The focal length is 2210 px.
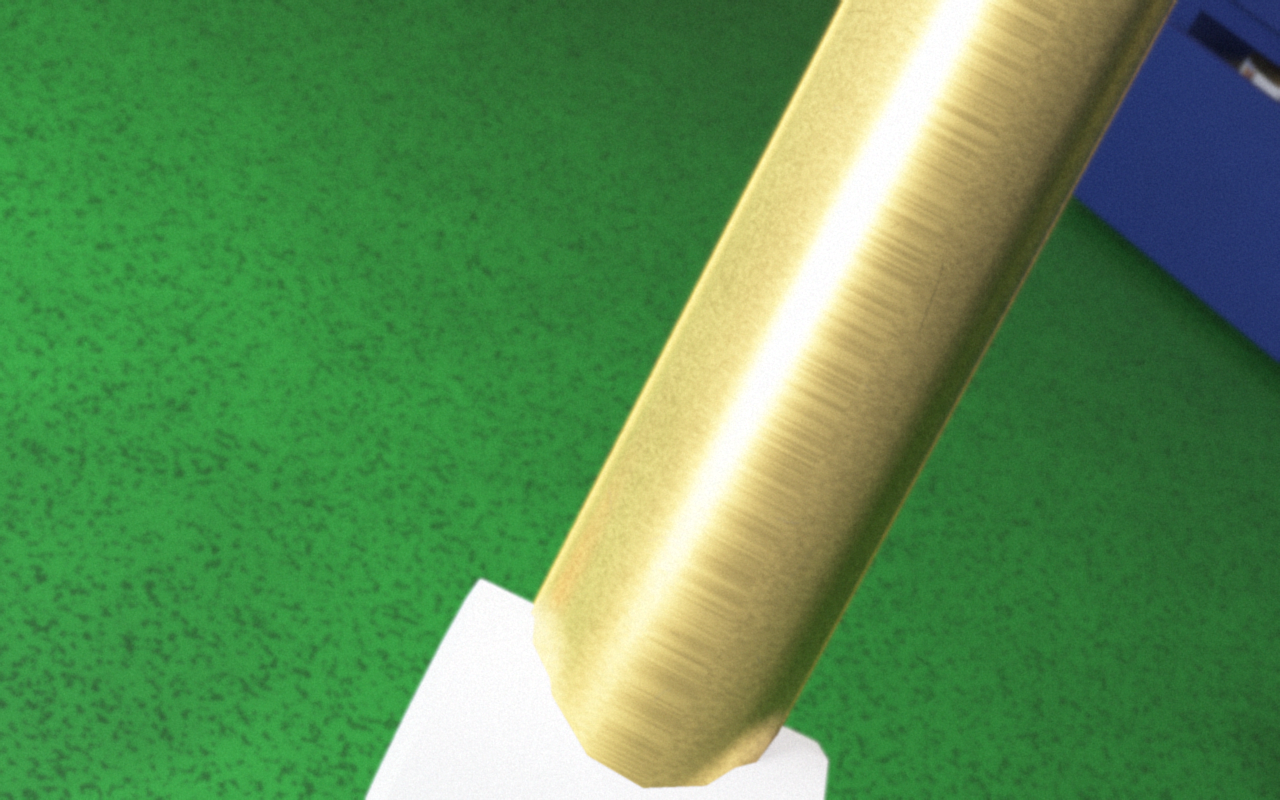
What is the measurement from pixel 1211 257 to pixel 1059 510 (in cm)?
32.6

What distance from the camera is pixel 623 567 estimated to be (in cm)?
34.0

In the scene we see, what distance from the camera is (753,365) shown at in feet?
1.087

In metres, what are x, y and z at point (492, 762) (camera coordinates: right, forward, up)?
(-0.022, 0.337, -0.055)

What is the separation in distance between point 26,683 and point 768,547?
0.354 m

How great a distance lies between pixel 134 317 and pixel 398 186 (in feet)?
0.678

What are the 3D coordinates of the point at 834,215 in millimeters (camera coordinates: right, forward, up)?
(29, 326, 27)

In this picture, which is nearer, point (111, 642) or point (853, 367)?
point (853, 367)

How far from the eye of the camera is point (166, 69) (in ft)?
3.197

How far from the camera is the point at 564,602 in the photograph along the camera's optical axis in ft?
1.140

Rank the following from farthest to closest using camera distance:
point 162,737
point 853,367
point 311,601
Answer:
point 311,601 > point 162,737 > point 853,367

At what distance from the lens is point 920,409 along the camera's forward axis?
0.335m

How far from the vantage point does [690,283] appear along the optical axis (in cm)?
103.6

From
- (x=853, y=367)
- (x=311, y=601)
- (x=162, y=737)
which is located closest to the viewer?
(x=853, y=367)

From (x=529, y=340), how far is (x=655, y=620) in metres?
0.589

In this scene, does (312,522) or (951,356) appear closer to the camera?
(951,356)

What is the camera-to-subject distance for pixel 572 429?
87.6 cm

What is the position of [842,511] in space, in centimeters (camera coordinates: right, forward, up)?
(3.1, 33.5, -1.7)

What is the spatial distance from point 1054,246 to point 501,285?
1.529 feet

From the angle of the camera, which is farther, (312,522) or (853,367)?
(312,522)

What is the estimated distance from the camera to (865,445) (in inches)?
13.08

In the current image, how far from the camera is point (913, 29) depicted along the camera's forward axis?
32.2cm

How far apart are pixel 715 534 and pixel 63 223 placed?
55.5 centimetres
